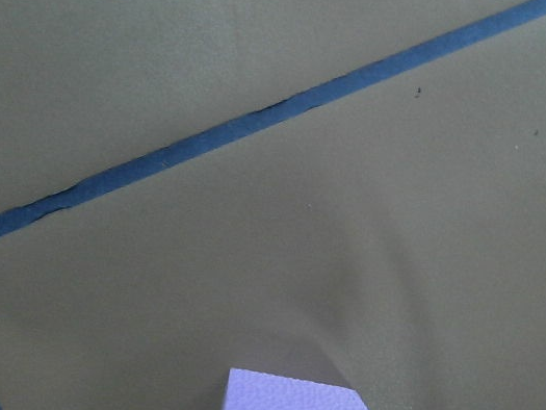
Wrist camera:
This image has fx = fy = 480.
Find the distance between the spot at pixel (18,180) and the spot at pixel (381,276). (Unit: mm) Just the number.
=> 177
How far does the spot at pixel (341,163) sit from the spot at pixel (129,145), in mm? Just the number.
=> 102
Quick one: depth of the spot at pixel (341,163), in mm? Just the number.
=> 236
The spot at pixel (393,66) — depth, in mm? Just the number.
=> 240
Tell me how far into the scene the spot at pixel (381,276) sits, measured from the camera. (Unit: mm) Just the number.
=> 233
